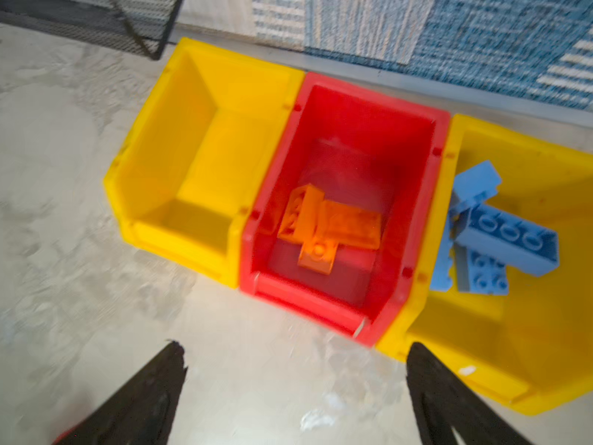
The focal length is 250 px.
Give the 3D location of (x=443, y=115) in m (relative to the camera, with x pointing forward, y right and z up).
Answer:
(0.192, 0.113, 0.078)

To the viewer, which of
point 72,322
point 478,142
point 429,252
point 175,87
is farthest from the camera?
point 72,322

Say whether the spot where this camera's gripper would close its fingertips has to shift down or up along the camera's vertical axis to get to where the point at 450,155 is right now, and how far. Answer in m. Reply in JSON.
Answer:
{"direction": "up", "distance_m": 0.096}

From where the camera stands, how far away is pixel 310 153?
268 millimetres

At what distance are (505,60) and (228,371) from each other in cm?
41.6

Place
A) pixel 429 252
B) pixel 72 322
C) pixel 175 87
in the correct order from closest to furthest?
pixel 429 252, pixel 175 87, pixel 72 322

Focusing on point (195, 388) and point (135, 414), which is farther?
point (195, 388)

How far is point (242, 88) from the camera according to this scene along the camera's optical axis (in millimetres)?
241

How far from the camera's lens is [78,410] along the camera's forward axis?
0.770ft

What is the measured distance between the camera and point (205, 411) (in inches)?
9.01

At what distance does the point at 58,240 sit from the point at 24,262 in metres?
0.040

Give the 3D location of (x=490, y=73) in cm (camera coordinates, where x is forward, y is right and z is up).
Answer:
(28.9, 22.5, 16.1)

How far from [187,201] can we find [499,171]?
0.973ft

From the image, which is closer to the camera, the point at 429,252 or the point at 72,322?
the point at 429,252

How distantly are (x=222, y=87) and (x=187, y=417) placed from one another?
0.294 m

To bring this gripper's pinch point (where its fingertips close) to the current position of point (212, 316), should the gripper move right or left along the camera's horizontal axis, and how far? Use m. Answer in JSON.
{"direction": "left", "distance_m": 0.081}

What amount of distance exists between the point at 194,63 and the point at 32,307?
285 millimetres

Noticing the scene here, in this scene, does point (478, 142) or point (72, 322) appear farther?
point (72, 322)

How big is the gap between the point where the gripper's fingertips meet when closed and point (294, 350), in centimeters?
15.4

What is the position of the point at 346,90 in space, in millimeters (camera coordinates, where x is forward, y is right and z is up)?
(202, 40, 100)

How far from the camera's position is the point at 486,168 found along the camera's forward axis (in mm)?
189

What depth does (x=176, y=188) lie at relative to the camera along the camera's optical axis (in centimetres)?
26.5

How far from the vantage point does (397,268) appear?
0.173 meters

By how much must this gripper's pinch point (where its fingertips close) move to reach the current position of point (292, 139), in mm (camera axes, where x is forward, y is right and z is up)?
(100, -2, 110)

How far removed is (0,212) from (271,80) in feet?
1.118

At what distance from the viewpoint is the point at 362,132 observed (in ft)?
0.775

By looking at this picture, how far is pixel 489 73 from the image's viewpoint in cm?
28.8
